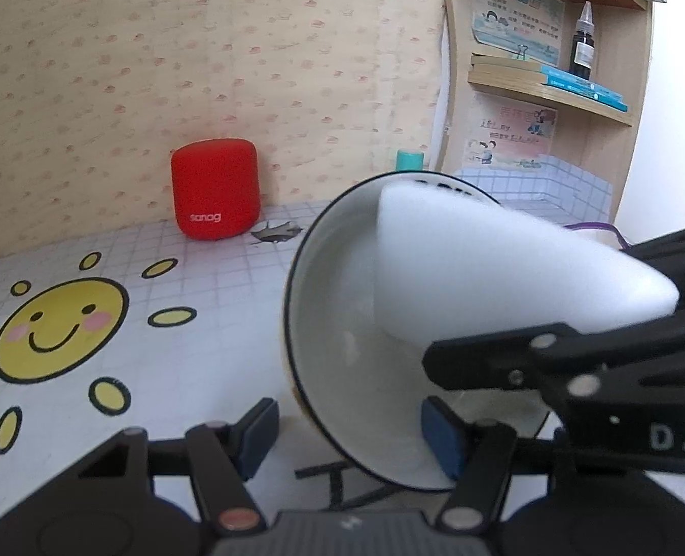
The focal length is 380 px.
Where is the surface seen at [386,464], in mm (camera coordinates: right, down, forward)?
(14, 61, 112)

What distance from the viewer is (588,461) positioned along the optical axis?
0.213 feet

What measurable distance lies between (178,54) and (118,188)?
145 millimetres

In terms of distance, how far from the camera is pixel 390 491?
0.135 meters

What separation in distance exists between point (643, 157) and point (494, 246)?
451 mm

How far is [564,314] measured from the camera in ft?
0.314

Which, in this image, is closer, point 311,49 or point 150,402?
point 150,402

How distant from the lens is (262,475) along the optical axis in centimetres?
13.9

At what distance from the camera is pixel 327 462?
14.7cm

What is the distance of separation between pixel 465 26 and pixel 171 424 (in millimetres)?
432

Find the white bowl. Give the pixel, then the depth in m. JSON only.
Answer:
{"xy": [343, 324], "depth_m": 0.142}

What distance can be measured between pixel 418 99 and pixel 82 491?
42.1 centimetres

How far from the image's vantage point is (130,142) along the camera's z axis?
0.308 meters

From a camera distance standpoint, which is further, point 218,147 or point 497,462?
point 218,147

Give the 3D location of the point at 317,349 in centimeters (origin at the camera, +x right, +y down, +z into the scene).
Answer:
(-0.9, 2.6, 13.3)

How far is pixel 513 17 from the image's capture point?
32.2 centimetres

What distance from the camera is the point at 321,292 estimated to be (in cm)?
14.0

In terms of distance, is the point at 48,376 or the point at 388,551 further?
the point at 48,376
